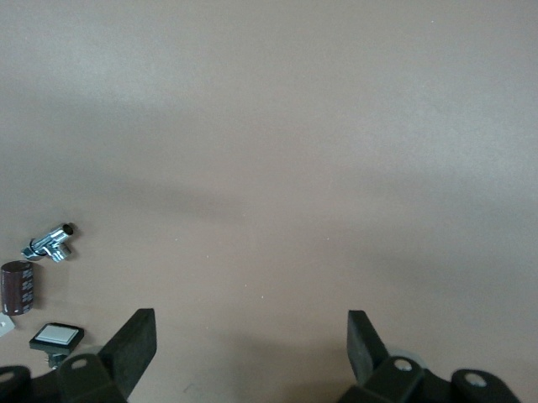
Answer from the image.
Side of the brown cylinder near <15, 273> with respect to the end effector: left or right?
left
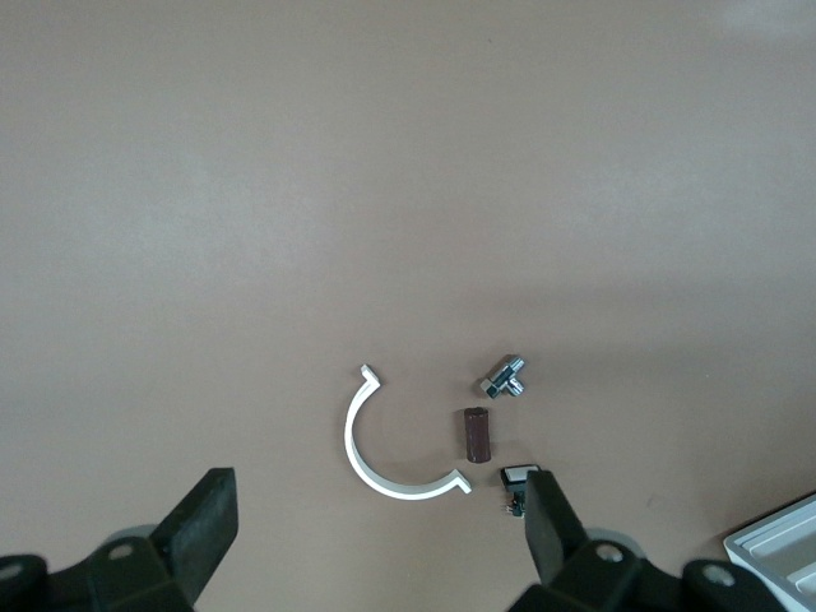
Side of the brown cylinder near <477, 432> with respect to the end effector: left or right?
right
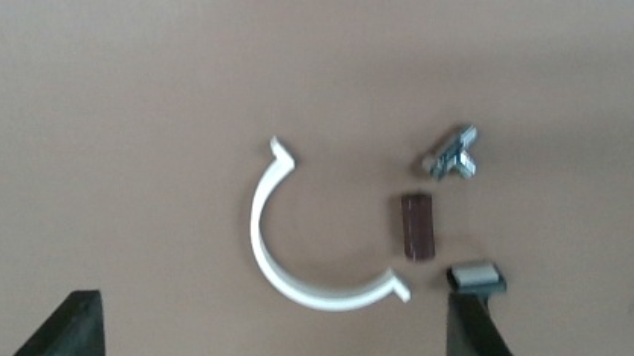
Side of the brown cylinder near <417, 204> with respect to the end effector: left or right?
right
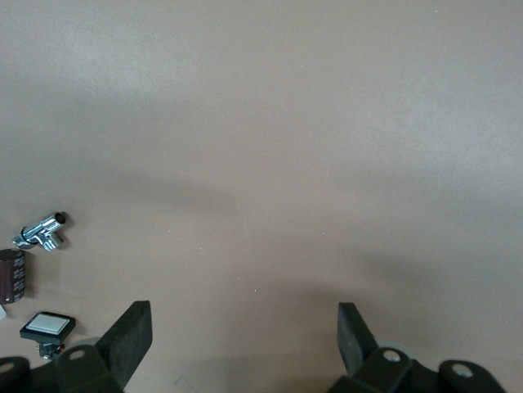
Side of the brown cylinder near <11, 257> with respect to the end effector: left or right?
left
